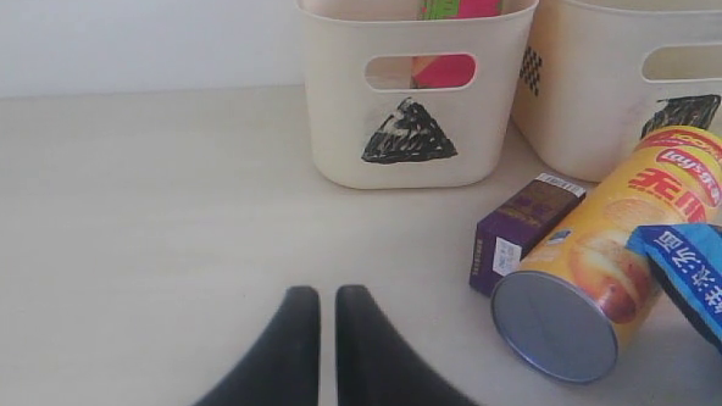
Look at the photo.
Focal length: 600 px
**Compute the depth of the purple carton seen at (520,229) in camera coordinates. Use meters. Round it. Return JSON.**
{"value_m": 0.36}

**What lateral correction lines the TCP up with the purple carton seen at (520,229) in meters? Round it. Return JSON. Count right as positive.**
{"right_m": 0.11}

**Give the along-axis distance from the fingertip plane to the yellow-orange tube seen at (606,266). Use meters. Round it. Return JSON.**
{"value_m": 0.18}

**how far is the yellow-orange tube seen at (606,266) off the gripper centerline, left or right in meters? Round it. Return JSON. Count right as positive.**
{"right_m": 0.14}

